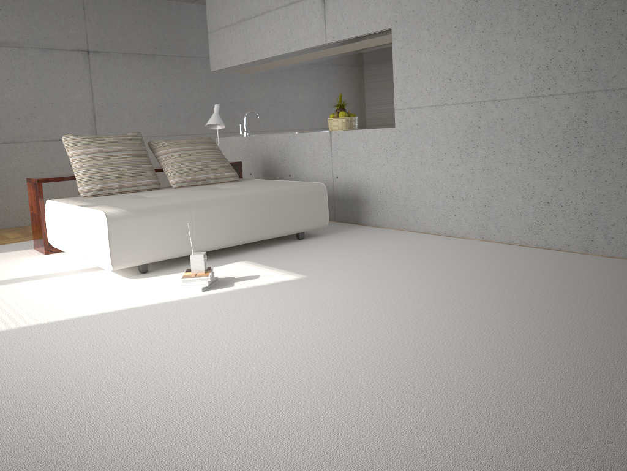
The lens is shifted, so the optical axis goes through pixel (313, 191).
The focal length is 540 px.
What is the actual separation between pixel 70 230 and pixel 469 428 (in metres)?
3.71

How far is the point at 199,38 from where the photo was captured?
28.4ft

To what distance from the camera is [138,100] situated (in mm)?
8060

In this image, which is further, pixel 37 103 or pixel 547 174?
pixel 37 103

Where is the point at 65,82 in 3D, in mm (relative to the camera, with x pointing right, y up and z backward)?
(-3383, 1495, -7392)

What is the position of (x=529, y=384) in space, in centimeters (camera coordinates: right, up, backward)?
(82, -73, -207)

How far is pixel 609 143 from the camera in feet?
12.5

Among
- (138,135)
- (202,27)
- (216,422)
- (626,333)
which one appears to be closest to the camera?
(216,422)

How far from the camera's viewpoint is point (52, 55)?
286 inches

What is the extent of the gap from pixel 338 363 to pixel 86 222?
8.60 feet

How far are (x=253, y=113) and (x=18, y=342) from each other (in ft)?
22.8

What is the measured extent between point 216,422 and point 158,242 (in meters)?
2.41

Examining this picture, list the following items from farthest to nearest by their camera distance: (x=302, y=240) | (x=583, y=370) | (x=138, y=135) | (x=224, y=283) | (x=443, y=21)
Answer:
(x=138, y=135)
(x=302, y=240)
(x=443, y=21)
(x=224, y=283)
(x=583, y=370)

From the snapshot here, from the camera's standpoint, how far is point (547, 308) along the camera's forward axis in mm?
2898

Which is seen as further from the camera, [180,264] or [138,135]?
[138,135]

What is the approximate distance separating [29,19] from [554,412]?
7.54 metres

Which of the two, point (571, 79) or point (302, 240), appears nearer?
point (571, 79)

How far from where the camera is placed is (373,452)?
1.68 meters

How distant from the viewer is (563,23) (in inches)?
156

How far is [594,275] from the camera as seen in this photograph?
3465 millimetres

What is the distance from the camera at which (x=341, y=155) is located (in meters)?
5.92

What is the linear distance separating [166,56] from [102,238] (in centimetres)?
508

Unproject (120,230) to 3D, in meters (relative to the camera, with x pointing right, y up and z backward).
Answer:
(-1.40, -0.28, -3.93)
